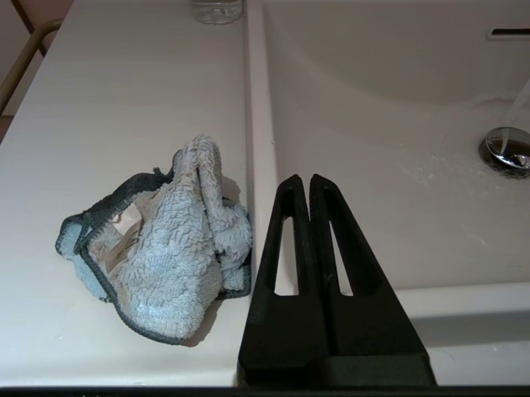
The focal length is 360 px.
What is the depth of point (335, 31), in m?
0.396
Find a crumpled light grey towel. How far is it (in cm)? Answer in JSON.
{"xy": [163, 242], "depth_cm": 19.1}
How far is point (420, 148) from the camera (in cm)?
39.7
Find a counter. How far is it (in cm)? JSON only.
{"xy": [114, 98], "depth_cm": 37.9}
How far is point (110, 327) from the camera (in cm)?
23.5
